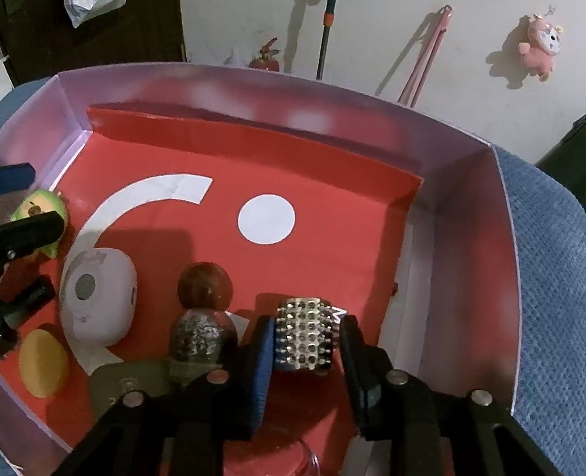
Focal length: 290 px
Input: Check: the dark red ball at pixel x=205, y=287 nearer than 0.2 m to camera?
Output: Yes
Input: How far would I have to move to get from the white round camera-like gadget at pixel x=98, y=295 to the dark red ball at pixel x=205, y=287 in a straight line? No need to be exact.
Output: That's roughly 0.05 m.
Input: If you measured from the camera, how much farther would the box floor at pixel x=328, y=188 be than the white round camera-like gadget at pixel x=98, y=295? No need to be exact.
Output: 0.06 m.
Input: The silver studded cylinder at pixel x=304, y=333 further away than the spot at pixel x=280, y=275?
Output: No
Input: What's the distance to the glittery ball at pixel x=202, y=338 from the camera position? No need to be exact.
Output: The depth is 0.10 m.
